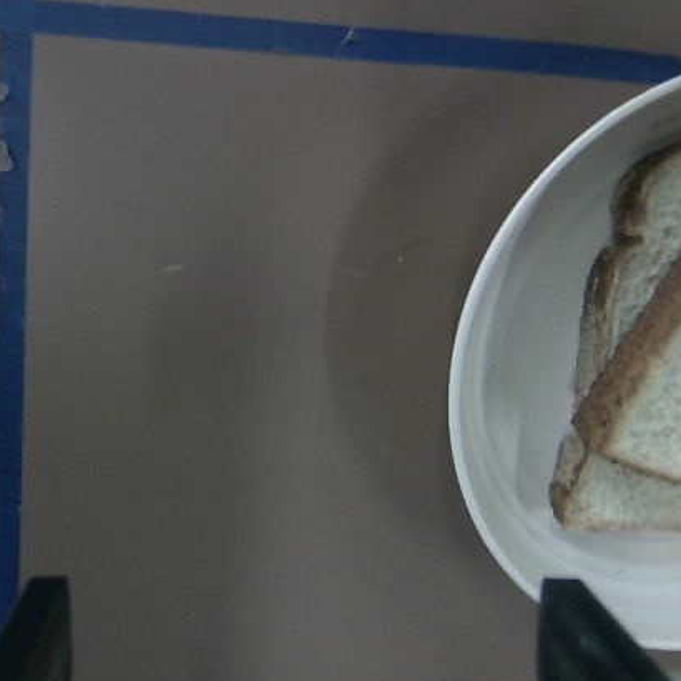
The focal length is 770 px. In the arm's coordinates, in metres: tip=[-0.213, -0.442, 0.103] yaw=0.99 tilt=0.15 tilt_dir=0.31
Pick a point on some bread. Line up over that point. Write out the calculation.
Bread: at (668, 193)
Spot straight below the gripper: (240, 424)
Offset right in the image ≈ 0.136 m
Offset up in the image ≈ 0.075 m
Image right, in the arm's axes = (cos(yaw), sin(yaw)) = (cos(0.99), sin(0.99)) = (0.549, 0.836)
Image up, in the arm's axes = (-sin(yaw), cos(yaw)) = (-0.836, 0.549)
Move = offset right × image right + offset up × image up = 0.136 × (0.549, 0.836) + 0.075 × (-0.836, 0.549) = (0.012, 0.155) m
Target = tip + move = (-0.213, -0.442) + (0.012, 0.155) = (-0.201, -0.287) m
Length of the move = √(0.012² + 0.155²) = 0.155 m
Already lined up (within 0.02 m)? 0.155 ≥ 0.02, so no
